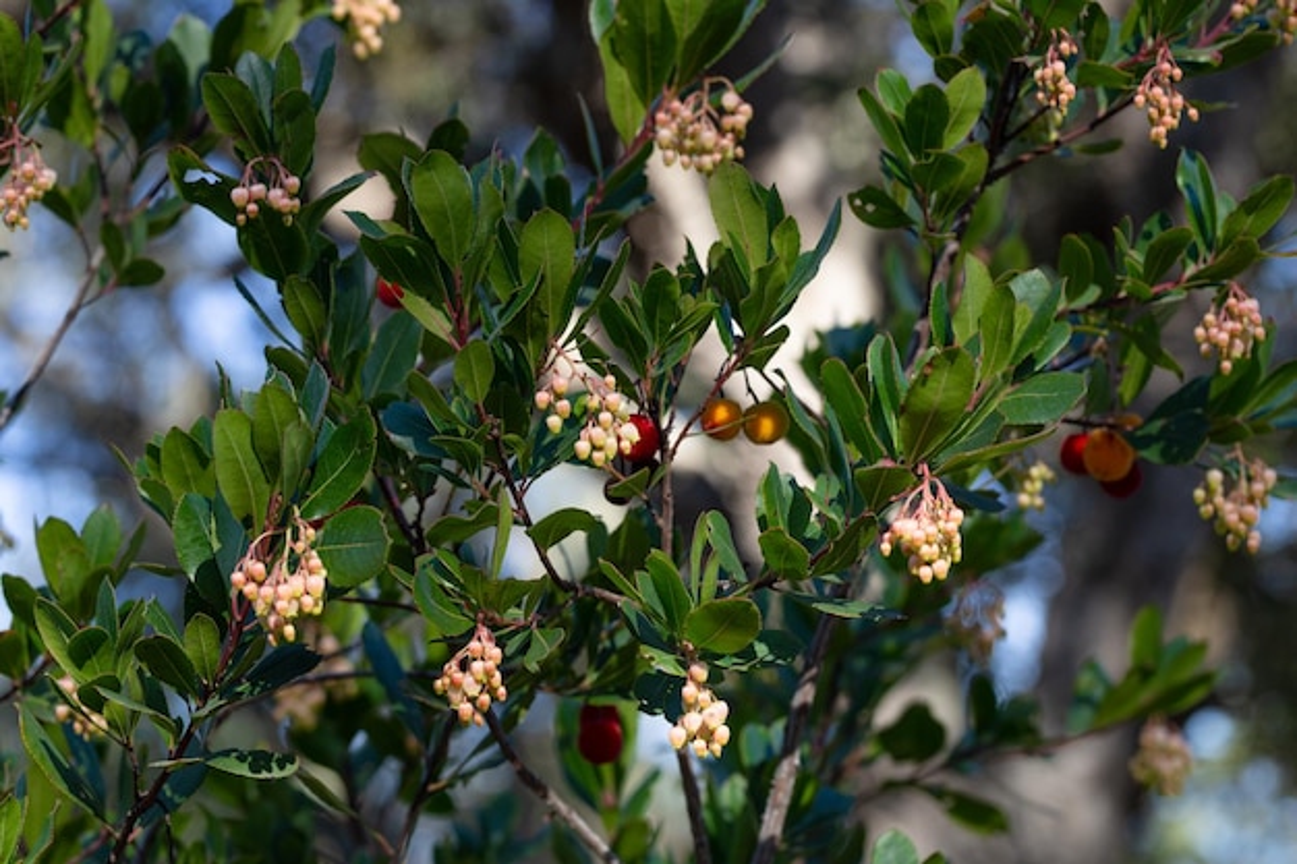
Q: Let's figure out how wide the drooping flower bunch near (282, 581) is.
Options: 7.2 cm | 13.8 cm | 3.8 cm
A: 3.8 cm
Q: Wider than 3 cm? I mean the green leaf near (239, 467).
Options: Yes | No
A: No
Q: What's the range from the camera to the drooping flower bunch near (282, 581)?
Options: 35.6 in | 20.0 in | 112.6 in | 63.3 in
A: 35.6 in
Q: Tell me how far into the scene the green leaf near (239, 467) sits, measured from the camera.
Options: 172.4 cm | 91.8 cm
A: 91.8 cm
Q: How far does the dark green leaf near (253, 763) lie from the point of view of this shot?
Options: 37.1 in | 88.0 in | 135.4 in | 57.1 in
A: 37.1 in
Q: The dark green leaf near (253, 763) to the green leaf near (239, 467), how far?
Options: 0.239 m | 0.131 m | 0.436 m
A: 0.131 m
